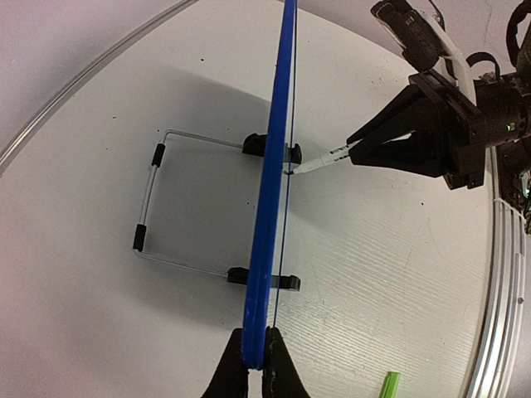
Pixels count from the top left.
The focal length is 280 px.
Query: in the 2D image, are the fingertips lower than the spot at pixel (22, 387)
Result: No
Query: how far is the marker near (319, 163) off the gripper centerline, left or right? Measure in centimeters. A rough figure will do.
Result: 5 centimeters right
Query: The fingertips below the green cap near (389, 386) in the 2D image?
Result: No
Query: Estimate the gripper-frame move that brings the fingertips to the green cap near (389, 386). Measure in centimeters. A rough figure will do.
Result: 15 centimeters right; 21 centimeters down; 6 centimeters forward
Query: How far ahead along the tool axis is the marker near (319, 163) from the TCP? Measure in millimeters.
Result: 168 millimeters
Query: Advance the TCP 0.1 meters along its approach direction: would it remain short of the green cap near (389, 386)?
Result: No
